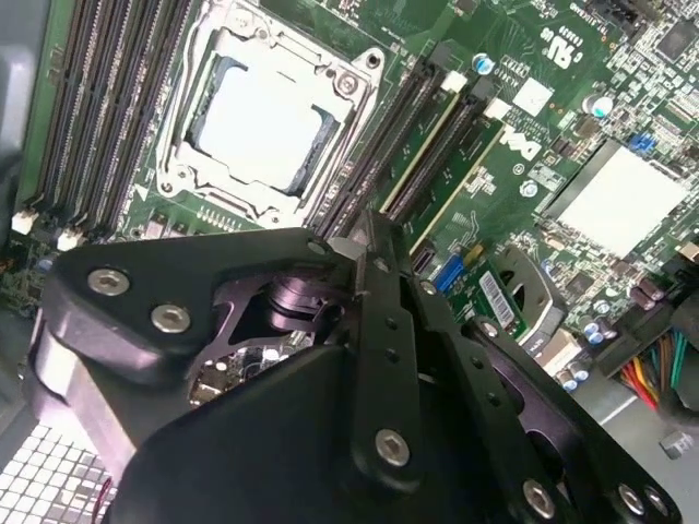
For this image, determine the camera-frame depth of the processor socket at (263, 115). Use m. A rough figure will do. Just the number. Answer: 0.18
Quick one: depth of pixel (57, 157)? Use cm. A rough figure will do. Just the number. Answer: 19
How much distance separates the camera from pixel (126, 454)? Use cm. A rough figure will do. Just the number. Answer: 6
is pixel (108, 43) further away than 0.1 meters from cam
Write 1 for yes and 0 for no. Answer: 1
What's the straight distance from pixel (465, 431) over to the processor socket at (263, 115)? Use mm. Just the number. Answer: 147
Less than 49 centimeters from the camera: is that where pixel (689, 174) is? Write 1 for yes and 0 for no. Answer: 1
